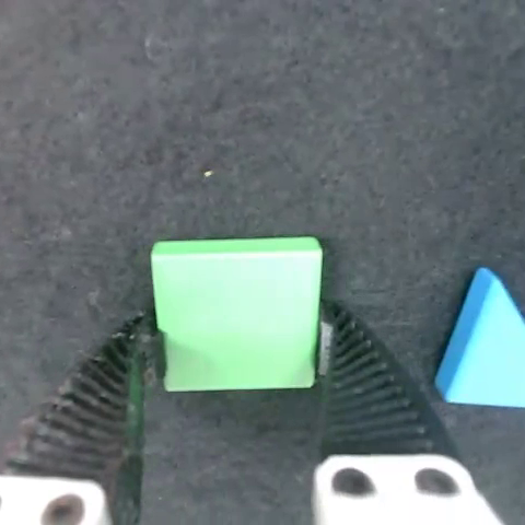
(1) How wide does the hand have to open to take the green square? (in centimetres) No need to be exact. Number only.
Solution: 4
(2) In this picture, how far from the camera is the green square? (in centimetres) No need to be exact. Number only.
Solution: 11
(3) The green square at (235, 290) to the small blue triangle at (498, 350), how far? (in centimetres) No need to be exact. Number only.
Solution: 7
